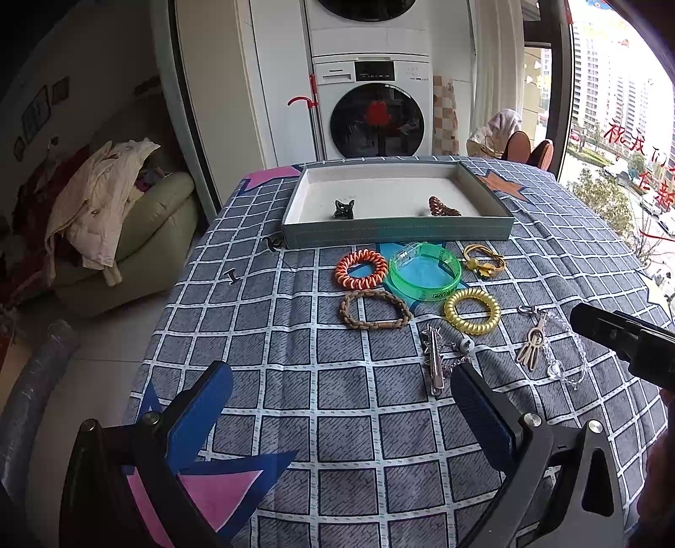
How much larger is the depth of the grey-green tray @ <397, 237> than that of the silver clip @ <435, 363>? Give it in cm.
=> 11.3 centimeters
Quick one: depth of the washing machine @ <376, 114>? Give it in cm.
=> 109.8 centimeters
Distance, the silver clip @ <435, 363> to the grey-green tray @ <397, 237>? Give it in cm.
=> 16.2 centimeters
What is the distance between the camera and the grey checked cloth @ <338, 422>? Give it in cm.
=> 16.5 centimeters
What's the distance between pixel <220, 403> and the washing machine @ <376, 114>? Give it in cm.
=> 138.9 centimeters
